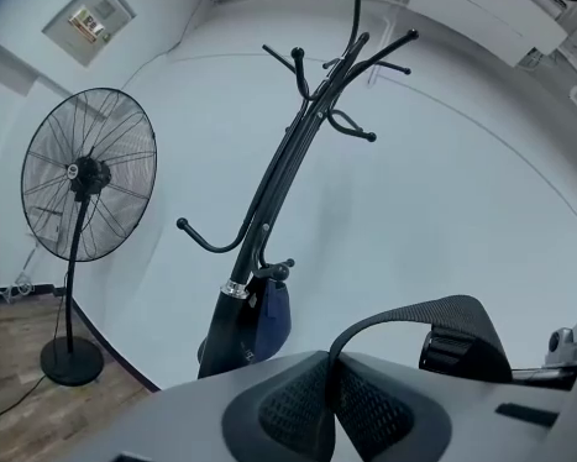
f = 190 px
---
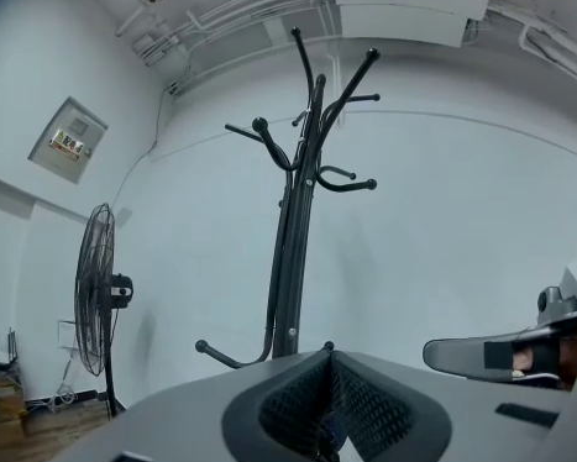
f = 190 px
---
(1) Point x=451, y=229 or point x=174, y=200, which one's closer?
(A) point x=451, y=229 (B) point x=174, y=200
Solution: A
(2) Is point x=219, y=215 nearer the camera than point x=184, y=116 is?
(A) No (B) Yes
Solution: B
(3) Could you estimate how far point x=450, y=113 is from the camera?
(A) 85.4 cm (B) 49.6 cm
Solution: A
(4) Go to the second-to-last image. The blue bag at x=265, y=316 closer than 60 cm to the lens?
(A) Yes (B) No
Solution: A
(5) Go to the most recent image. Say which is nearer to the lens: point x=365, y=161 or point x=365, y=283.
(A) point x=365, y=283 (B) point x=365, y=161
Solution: A
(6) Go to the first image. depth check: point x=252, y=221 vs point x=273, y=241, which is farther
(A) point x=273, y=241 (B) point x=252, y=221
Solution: A
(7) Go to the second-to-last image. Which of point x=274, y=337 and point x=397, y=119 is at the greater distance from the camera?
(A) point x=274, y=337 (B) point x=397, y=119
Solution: B
